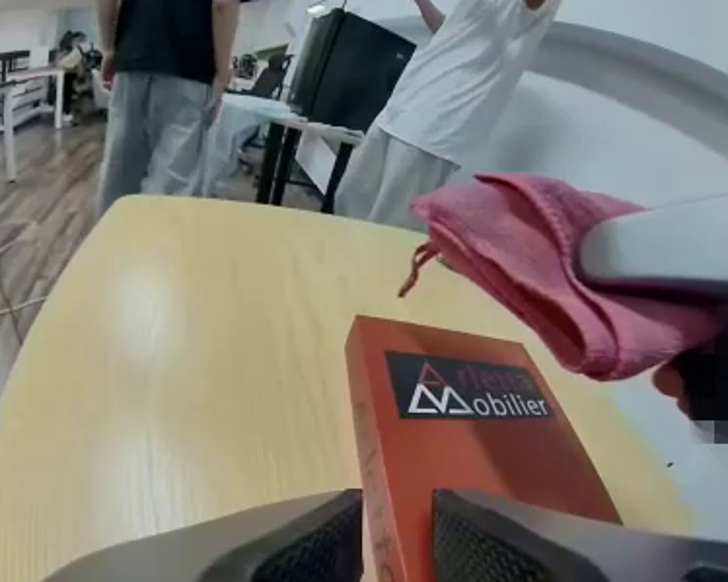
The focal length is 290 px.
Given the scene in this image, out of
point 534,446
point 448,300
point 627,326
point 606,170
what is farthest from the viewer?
point 606,170

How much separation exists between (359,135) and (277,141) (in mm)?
414

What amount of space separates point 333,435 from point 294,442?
2.5 centimetres

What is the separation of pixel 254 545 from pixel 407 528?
0.243ft

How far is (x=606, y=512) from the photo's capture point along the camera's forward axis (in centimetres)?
12.0

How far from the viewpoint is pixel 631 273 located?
7.6 cm

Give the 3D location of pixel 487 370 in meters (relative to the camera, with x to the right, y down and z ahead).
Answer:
(0.095, 0.060, 0.207)

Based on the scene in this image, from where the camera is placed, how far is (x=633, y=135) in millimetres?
690

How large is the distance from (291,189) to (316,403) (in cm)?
272.7

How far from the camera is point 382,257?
392 millimetres

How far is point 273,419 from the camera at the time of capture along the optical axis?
16.5 cm

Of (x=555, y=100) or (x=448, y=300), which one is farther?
(x=555, y=100)

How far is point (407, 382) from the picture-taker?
0.174m

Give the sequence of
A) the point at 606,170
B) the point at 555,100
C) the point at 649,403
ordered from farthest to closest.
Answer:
the point at 555,100
the point at 606,170
the point at 649,403

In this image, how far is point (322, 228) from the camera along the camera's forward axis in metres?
0.411

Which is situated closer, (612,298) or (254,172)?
(612,298)

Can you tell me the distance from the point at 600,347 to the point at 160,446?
0.676 ft

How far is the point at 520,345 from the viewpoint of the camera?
254 millimetres

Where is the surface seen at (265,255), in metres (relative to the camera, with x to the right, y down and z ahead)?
(-0.104, -0.039, 0.313)

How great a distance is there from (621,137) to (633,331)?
1.121 metres

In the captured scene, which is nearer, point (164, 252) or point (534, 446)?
point (534, 446)

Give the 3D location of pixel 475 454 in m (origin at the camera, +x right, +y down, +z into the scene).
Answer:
(0.063, 0.092, 0.142)

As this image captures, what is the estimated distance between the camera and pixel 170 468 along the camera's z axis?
12.3 centimetres
